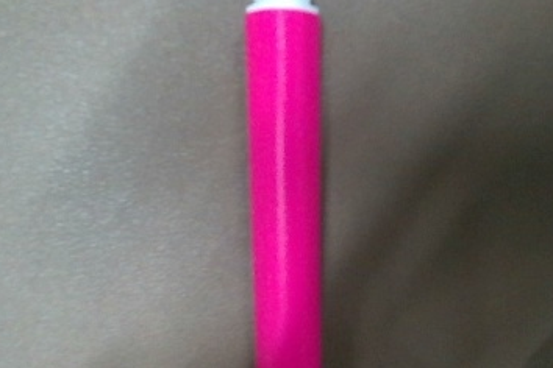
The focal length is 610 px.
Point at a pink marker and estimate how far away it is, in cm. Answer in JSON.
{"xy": [280, 19], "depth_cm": 12.4}
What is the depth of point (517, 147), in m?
0.150
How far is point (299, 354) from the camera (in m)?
0.141
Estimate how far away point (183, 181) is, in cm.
14.0
